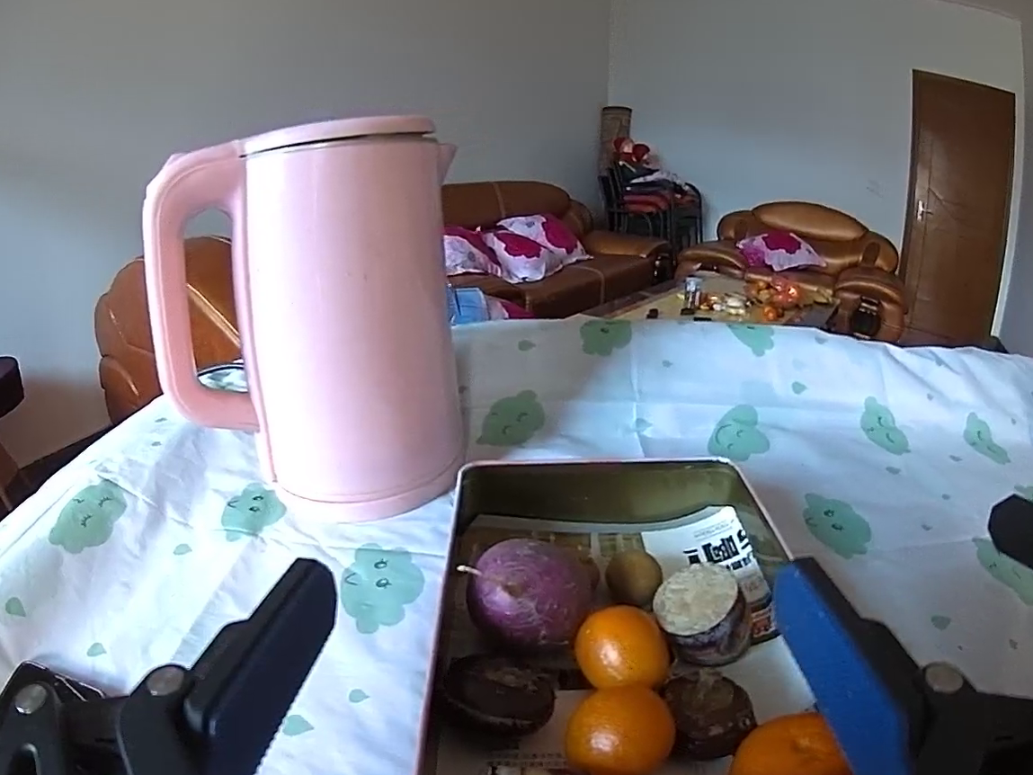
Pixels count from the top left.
- Tapping the tall pink kettle on its left edge sends it which way, toward the centre or away from the centre of the image?
[A] away from the centre [B] toward the centre
- B
- Suppose the smaller orange fruit at (620, 648) stays put and the tall pink kettle gets nudged toward it. Seen from the camera, does the tall pink kettle slide right or left?
[A] right [B] left
- A
- If I'm setting the purple fruit at (530, 591) down, will it need less room than the tall pink kettle?
[A] no [B] yes
- B
- Using screen coordinates where y increases downward, is the dy needed to move a cursor from the purple fruit at (530, 591) to the tall pink kettle negative or positive?
[A] negative [B] positive
- A
- In a top-to-bottom list of what's in the photo, would the purple fruit at (530, 591) be placed ahead of the tall pink kettle?
[A] yes [B] no
- B
- Which item needs a wide doorway for the arm to carry it through, the purple fruit at (530, 591) or the tall pink kettle?
[A] the purple fruit [B] the tall pink kettle
- B
